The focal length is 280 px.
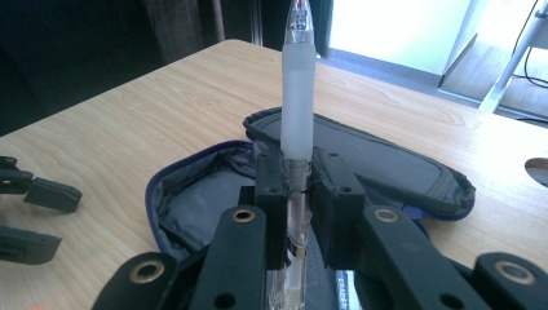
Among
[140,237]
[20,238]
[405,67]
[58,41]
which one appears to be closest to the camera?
[20,238]

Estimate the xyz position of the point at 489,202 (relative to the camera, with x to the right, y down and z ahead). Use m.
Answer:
(0.199, 0.044, 0.257)

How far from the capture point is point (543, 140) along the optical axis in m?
0.317

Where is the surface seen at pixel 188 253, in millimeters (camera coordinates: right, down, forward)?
(-65, 76, 213)

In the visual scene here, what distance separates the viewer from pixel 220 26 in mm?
1356

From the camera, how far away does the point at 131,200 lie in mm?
275

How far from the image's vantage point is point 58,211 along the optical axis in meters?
0.269

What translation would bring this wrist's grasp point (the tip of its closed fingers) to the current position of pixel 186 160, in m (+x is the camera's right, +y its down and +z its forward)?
(-0.087, -0.001, 0.140)

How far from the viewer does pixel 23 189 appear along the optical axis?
0.243 metres

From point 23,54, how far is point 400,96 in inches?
43.36

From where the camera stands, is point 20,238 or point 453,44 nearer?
point 20,238

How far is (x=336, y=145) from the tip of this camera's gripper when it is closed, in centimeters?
17.5

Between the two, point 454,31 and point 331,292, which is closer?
point 331,292

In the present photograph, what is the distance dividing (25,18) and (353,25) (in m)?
1.616

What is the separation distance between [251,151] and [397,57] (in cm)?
172.2

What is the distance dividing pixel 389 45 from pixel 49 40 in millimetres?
1666

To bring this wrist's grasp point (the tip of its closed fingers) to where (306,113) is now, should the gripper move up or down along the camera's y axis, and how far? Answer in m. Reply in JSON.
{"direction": "up", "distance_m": 0.020}

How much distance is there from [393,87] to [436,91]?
1.437m

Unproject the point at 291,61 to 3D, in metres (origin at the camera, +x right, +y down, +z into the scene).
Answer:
(0.006, -0.030, 0.090)

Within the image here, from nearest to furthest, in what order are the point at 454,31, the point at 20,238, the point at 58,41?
1. the point at 20,238
2. the point at 58,41
3. the point at 454,31

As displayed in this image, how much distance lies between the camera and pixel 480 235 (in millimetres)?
232

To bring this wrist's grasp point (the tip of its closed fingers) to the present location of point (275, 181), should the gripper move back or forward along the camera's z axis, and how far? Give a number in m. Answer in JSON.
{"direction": "back", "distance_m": 0.032}

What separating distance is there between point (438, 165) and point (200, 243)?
8.76 inches

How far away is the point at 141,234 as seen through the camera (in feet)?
0.810

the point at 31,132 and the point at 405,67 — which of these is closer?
the point at 31,132

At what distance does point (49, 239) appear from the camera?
20.5 cm

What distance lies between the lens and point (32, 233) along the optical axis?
7.94 inches
